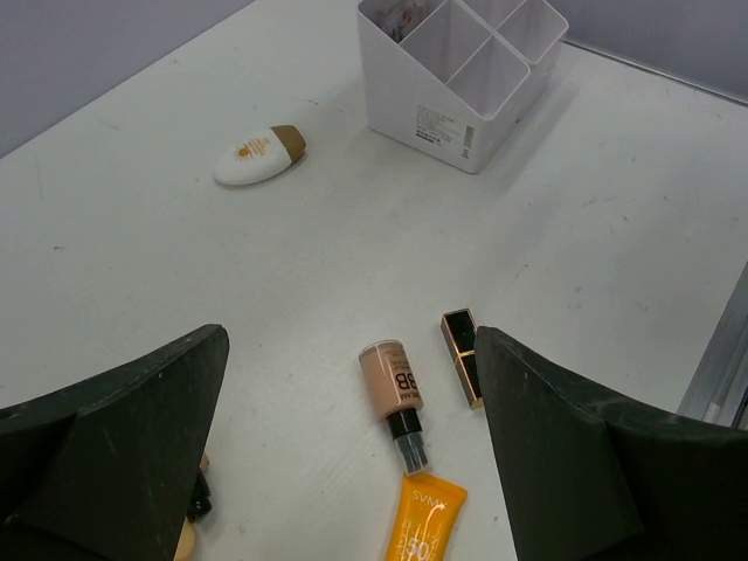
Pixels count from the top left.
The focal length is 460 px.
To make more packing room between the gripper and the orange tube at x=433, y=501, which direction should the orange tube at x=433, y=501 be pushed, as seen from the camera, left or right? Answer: right
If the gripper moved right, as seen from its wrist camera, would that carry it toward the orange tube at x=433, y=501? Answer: yes
